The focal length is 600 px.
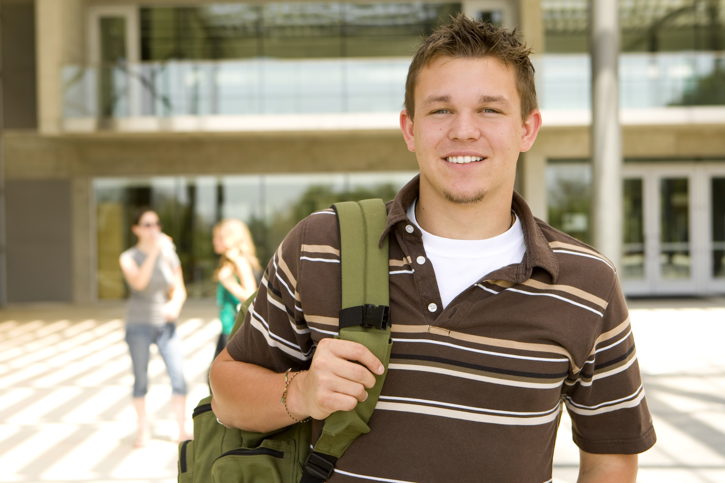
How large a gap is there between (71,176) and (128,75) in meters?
3.82

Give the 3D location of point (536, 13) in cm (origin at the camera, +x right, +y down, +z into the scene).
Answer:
(470, -617, 1627)

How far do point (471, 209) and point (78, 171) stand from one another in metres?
17.3

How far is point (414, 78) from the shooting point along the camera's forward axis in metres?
1.64

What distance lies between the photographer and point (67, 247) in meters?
16.7

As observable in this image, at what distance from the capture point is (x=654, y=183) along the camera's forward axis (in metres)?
16.3

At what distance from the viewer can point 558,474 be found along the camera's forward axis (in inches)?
179

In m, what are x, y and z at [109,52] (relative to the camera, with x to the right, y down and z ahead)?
(-7.14, -5.35, 17.02)

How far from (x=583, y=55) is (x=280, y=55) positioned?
8168mm

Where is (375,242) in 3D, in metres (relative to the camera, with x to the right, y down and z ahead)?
(0.03, 0.00, 1.54)

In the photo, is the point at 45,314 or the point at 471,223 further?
the point at 45,314

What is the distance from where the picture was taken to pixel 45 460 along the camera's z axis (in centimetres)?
495

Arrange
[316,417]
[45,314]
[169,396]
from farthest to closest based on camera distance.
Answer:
[45,314]
[169,396]
[316,417]

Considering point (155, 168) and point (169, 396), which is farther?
point (155, 168)

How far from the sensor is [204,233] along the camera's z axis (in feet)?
54.7

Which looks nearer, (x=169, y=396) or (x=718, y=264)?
(x=169, y=396)

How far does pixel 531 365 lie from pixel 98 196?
1741 centimetres

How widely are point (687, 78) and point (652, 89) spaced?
0.88 metres

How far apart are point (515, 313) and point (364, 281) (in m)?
0.38

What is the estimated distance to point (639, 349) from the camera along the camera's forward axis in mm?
8938

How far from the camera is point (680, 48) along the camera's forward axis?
1670 cm

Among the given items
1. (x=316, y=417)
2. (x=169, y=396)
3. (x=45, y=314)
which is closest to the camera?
(x=316, y=417)

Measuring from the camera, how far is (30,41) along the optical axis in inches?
671
